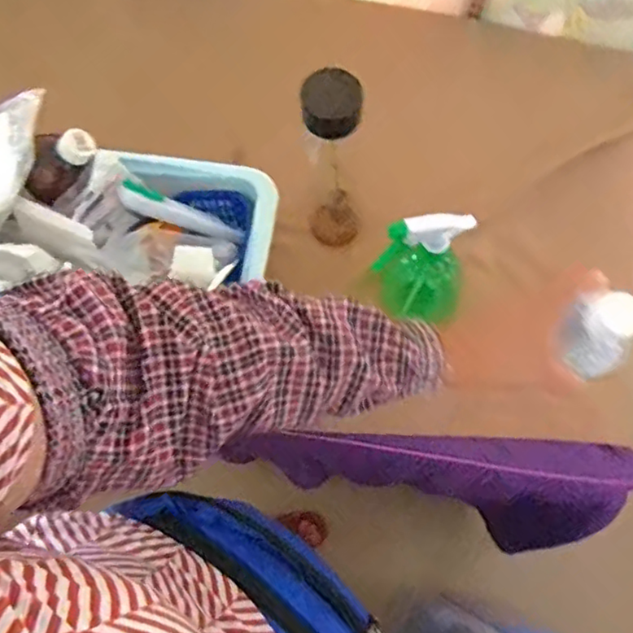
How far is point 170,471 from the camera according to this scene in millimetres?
344

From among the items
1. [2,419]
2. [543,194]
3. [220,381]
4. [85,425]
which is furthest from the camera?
[543,194]

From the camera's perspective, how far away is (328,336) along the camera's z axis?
35.6 centimetres

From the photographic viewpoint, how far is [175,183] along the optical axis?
0.695 m

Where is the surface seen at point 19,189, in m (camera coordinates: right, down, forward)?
(-0.291, -0.122, 0.628)

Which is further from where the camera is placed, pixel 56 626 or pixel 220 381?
pixel 220 381

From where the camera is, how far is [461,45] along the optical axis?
31.46 inches

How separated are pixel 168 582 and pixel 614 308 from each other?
32.4 cm

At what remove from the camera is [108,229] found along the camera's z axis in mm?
670

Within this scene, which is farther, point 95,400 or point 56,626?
point 95,400

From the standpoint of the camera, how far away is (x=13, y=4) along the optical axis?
1038mm

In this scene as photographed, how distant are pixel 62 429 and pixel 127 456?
0.044 meters

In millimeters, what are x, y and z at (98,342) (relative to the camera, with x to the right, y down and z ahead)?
(-97, 13, 277)

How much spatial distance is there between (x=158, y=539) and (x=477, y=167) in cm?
61.4

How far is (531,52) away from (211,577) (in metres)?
0.784

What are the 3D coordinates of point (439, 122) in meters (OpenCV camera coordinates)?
(0.159, -0.245, 0.768)

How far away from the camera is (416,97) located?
2.501 ft

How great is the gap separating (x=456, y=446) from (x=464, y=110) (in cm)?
43.1

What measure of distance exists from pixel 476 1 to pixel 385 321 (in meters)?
0.660

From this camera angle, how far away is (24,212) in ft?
2.043

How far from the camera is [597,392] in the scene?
6.475 ft

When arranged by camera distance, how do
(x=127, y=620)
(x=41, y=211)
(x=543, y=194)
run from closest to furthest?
(x=127, y=620), (x=41, y=211), (x=543, y=194)

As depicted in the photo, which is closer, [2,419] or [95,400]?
[2,419]
